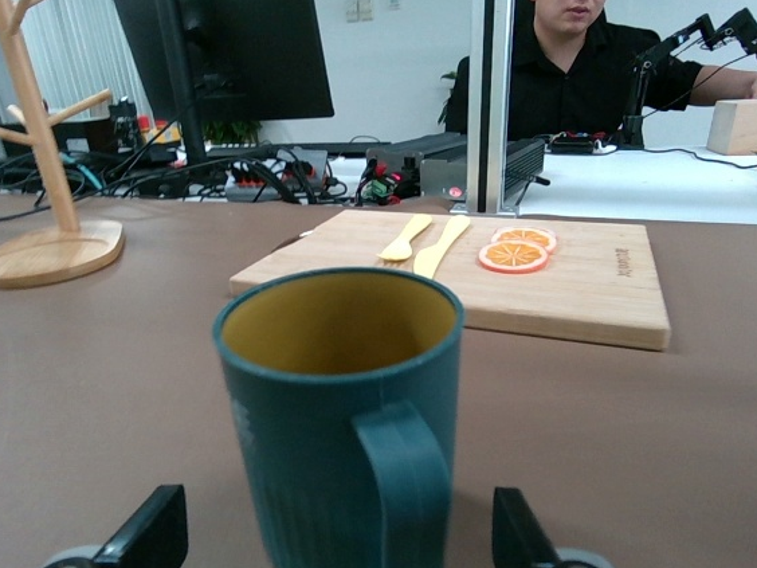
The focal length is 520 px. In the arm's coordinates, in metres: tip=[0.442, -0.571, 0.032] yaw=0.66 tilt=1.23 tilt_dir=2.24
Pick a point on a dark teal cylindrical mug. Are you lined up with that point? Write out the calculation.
Dark teal cylindrical mug: pixel (342, 355)
Going straight down, the gripper lands at: (343, 554)
Error right in the picture: about 0.000 m
Error up in the picture: about 0.067 m
Picture right, in the arm's axes = (cos(yaw), sin(yaw)) = (cos(0.66), sin(0.66)) = (0.790, 0.613)
Picture up, in the arm's axes = (-sin(yaw), cos(yaw)) = (-0.613, 0.790)
Move = error right * picture right + error up * picture up = 0.000 * (0.790, 0.613) + 0.067 * (-0.613, 0.790) = (-0.041, 0.053) m
Goal = tip + move = (0.442, -0.571) + (-0.041, 0.053) = (0.401, -0.518) m
Length of the move = sqrt((-0.041)^2 + 0.053^2) = 0.067 m
Lined up (within 0.02 m)? 0.067 >= 0.02, so no
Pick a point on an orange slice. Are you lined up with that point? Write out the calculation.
Orange slice: pixel (512, 257)
Going straight down, the gripper lands at: (343, 554)
Error right in the picture: about 0.127 m
Error up in the picture: about 0.290 m
Picture right, in the arm's axes = (cos(yaw), sin(yaw)) = (cos(0.66), sin(0.66)) = (0.790, 0.613)
Picture up, in the arm's axes = (-sin(yaw), cos(yaw)) = (-0.613, 0.790)
Move = error right * picture right + error up * picture up = 0.127 * (0.790, 0.613) + 0.290 * (-0.613, 0.790) = (-0.077, 0.307) m
Goal = tip + move = (0.442, -0.571) + (-0.077, 0.307) = (0.365, -0.264) m
Length of the move = sqrt((-0.077)^2 + 0.307^2) = 0.317 m
Lined up (within 0.02 m)? 0.317 >= 0.02, so no
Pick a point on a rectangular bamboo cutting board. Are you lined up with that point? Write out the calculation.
Rectangular bamboo cutting board: pixel (596, 293)
Going straight down, the gripper lands at: (343, 554)
Error right in the picture: about 0.172 m
Error up in the picture: about 0.221 m
Picture right, in the arm's axes = (cos(yaw), sin(yaw)) = (cos(0.66), sin(0.66)) = (0.790, 0.613)
Picture up, in the arm's axes = (-sin(yaw), cos(yaw)) = (-0.613, 0.790)
Move = error right * picture right + error up * picture up = 0.172 * (0.790, 0.613) + 0.221 * (-0.613, 0.790) = (0.000, 0.280) m
Goal = tip + move = (0.442, -0.571) + (0.000, 0.280) = (0.442, -0.291) m
Length of the move = sqrt(0.000^2 + 0.280^2) = 0.280 m
Lined up (within 0.02 m)? 0.280 >= 0.02, so no
